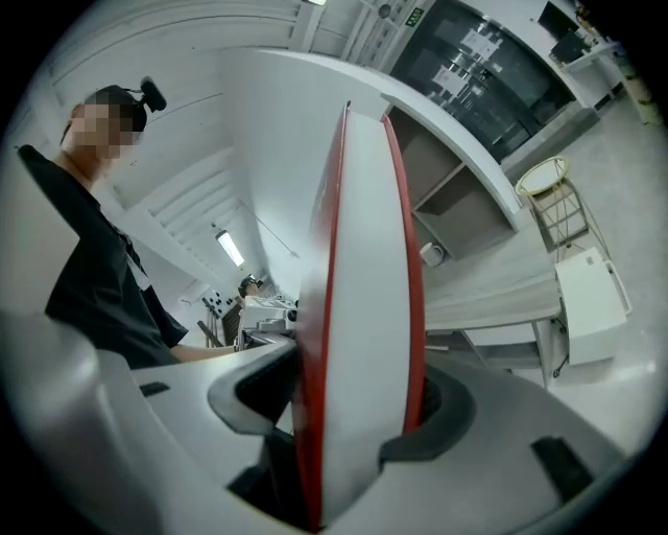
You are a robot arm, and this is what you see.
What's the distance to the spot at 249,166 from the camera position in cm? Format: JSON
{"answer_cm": 137.4}

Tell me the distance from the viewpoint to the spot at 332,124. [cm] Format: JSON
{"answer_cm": 62.9}

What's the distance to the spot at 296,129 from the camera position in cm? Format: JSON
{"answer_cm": 76.2}

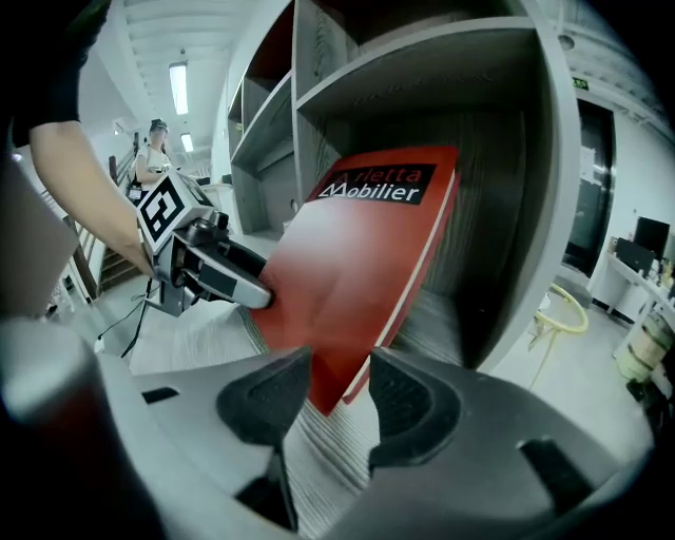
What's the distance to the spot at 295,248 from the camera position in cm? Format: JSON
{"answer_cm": 16.4}

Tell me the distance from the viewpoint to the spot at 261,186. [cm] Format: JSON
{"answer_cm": 66.2}

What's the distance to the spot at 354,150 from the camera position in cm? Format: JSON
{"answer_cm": 24.0}

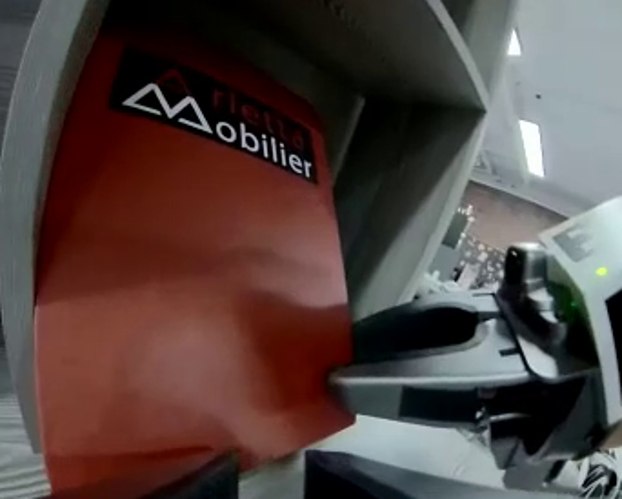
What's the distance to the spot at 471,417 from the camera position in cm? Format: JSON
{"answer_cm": 10.4}

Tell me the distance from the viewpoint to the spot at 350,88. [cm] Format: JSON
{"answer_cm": 28.9}

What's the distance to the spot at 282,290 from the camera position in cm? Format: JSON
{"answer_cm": 14.2}

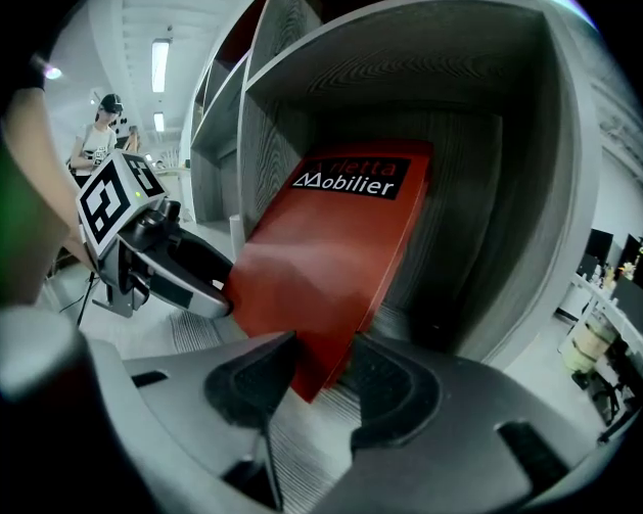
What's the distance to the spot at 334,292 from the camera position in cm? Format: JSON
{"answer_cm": 10.7}

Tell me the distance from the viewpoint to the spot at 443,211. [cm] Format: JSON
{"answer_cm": 14.3}

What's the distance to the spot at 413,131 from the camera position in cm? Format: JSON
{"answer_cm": 13.4}

